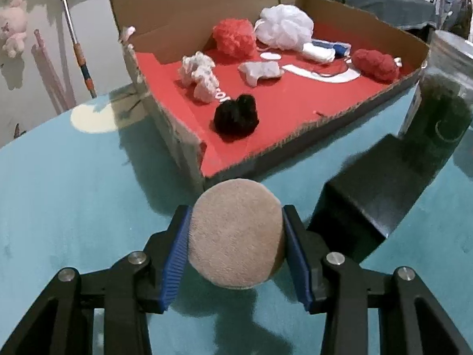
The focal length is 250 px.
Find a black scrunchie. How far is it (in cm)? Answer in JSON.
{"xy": [237, 115], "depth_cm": 20.4}
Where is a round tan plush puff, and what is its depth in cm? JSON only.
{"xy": [237, 232], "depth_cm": 10.2}
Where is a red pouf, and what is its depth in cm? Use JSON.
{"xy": [235, 36], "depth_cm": 31.0}
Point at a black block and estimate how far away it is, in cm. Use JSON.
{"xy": [368, 192], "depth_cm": 10.3}
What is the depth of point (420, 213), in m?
0.155
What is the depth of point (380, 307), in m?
0.062
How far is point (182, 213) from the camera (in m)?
0.106
